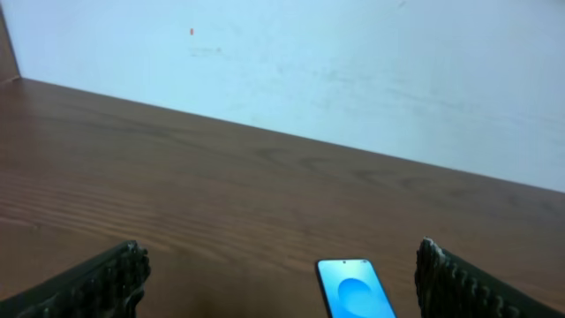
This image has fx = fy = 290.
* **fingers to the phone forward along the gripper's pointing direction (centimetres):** 14.4
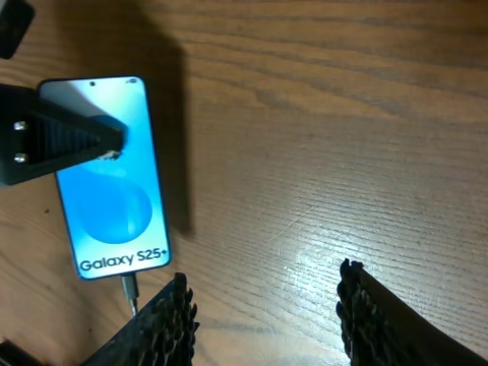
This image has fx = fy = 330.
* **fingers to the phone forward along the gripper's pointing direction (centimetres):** 15.5
